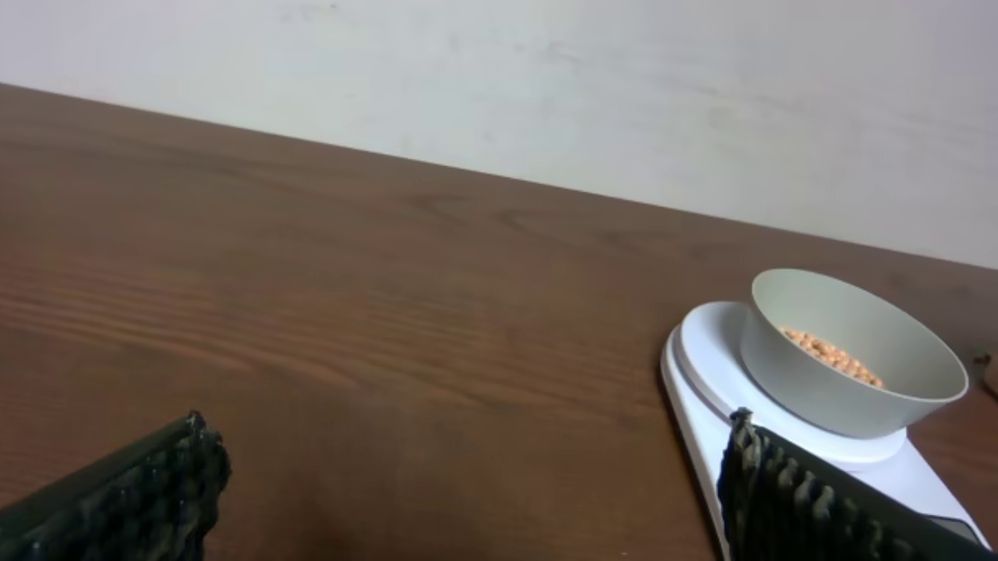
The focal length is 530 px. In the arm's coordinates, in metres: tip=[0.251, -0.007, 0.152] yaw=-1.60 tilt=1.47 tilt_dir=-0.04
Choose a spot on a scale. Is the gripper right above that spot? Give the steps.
Scale: at (712, 387)
Where the gripper would land: below the picture
Error right in the picture ~ 0.166 m
Error up in the picture ~ 0.170 m
Picture right, in the arm's axes = (cos(yaw), sin(yaw)) = (cos(-1.60), sin(-1.60)) = (-0.029, -1.000)
Picture up, in the arm's axes = (-sin(yaw), cos(yaw)) = (1.000, -0.029)
Move = error right * picture right + error up * picture up = 0.166 * (-0.029, -1.000) + 0.170 * (1.000, -0.029) = (0.165, -0.171) m
Goal = tip + move = (0.251, -0.007) + (0.165, -0.171) = (0.416, -0.178) m
Length of the move = sqrt(0.165**2 + (-0.171)**2) = 0.238 m
Lined up (within 0.02 m)? 0.238 >= 0.02, so no
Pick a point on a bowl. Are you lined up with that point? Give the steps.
Bowl: at (807, 301)
Where the gripper would land: below the picture
Error right in the picture ~ 0.247 m
Error up in the picture ~ 0.235 m
Picture right, in the arm's axes = (cos(yaw), sin(yaw)) = (cos(-1.60), sin(-1.60)) = (-0.029, -1.000)
Picture up, in the arm's axes = (-sin(yaw), cos(yaw)) = (1.000, -0.029)
Move = error right * picture right + error up * picture up = 0.247 * (-0.029, -1.000) + 0.235 * (1.000, -0.029) = (0.228, -0.254) m
Goal = tip + move = (0.251, -0.007) + (0.228, -0.254) = (0.479, -0.261) m
Length of the move = sqrt(0.228**2 + (-0.254)**2) = 0.341 m
Lined up (within 0.02 m)? 0.341 >= 0.02, so no
